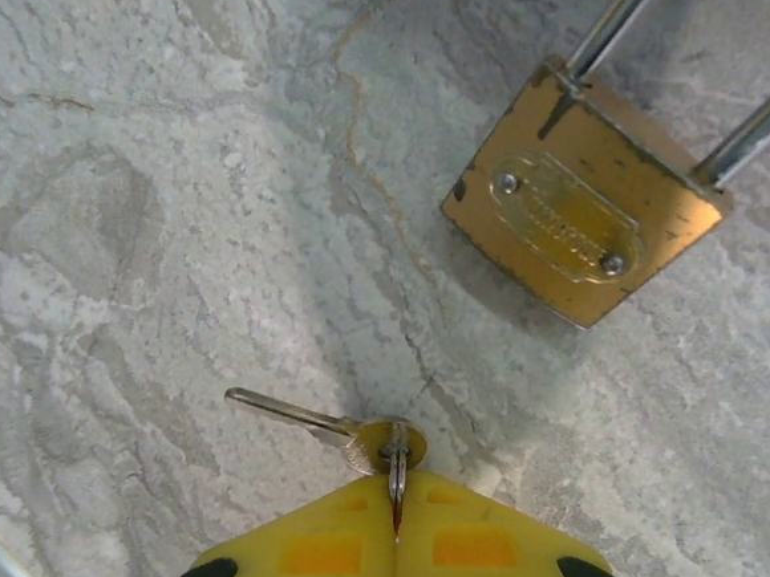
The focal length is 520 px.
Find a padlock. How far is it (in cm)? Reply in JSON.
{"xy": [582, 212], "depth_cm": 6.7}
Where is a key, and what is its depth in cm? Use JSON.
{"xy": [316, 419], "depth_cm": 9.7}
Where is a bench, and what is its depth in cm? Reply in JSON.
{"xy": [124, 186], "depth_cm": 9.9}
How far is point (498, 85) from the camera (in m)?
0.085
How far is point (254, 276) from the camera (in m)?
0.096
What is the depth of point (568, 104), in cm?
6.3
